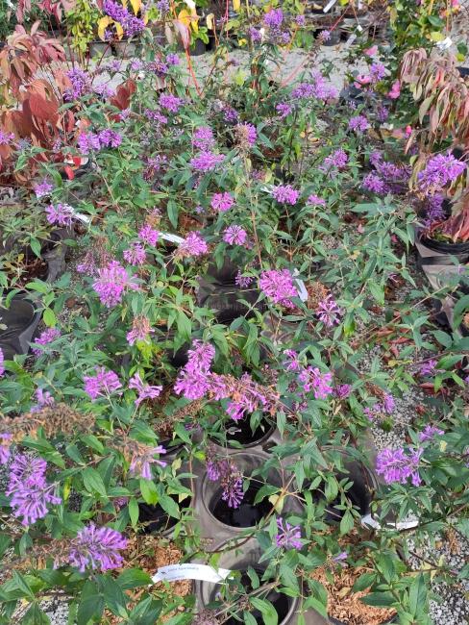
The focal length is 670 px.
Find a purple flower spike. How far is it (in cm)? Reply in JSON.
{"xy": [97, 549], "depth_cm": 87.4}
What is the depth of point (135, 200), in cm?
153.4
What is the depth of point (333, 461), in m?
1.142
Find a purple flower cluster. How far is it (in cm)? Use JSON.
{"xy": [30, 488], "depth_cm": 87.8}
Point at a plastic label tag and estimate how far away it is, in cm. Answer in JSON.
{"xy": [190, 573], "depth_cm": 103.5}
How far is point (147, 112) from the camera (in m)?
1.728
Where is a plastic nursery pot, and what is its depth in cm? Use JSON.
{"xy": [247, 504], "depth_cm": 140.5}
